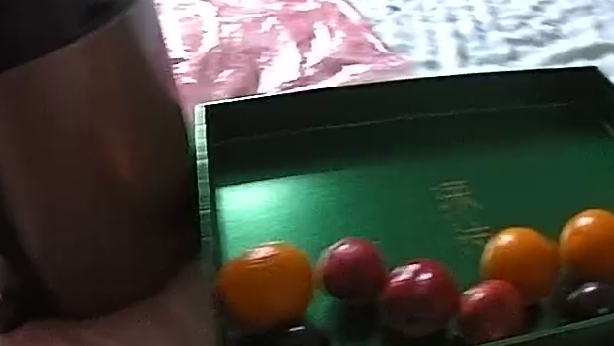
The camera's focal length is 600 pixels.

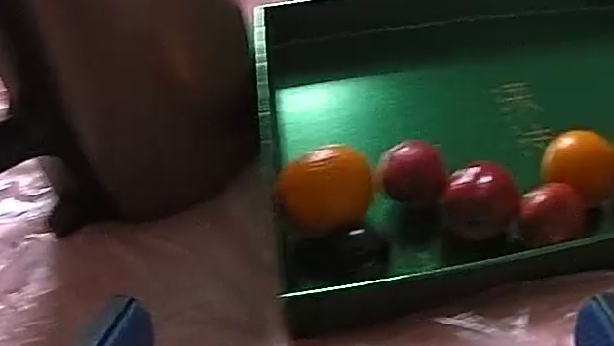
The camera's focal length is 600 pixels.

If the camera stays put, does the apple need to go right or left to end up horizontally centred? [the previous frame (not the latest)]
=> left
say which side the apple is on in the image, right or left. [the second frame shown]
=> right
